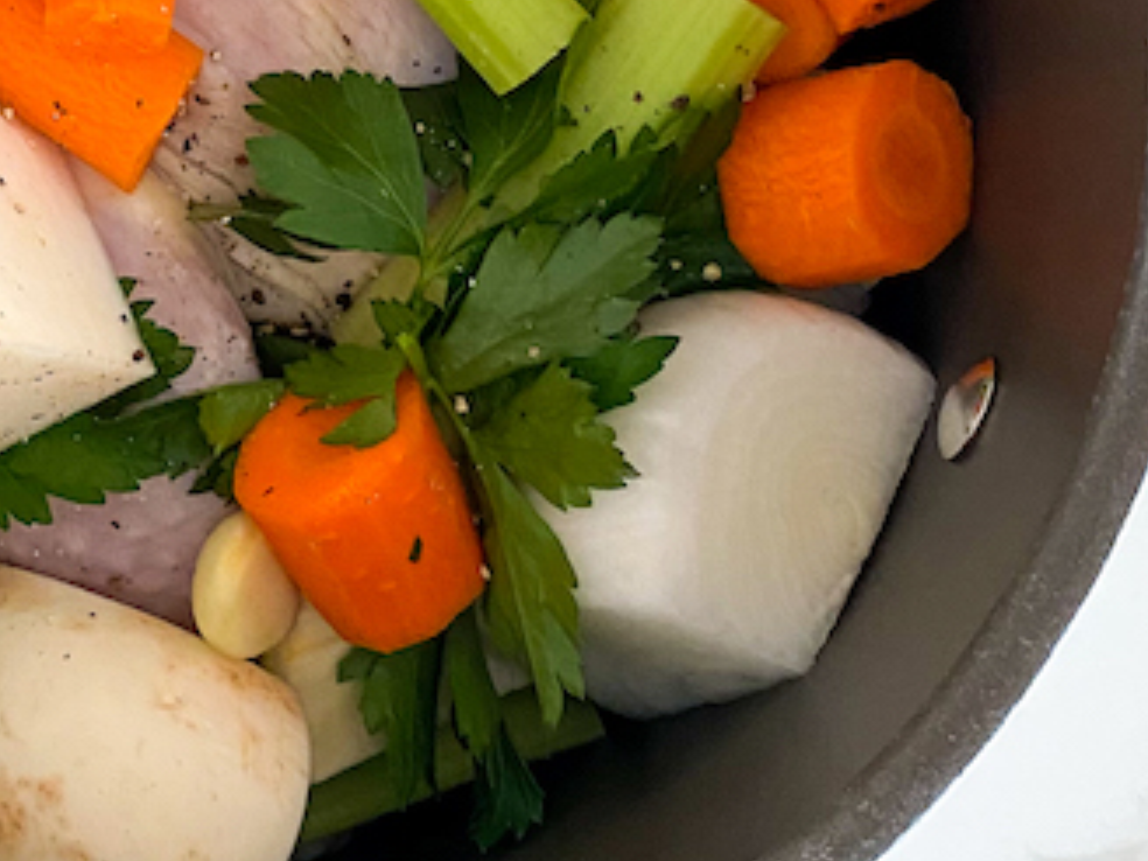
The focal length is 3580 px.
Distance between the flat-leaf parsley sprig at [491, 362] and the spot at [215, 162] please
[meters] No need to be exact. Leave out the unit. 0.04
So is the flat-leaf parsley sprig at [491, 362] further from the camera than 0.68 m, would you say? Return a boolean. false
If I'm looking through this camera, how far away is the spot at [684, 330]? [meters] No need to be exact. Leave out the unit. 0.39
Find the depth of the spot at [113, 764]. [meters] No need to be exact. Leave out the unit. 0.38
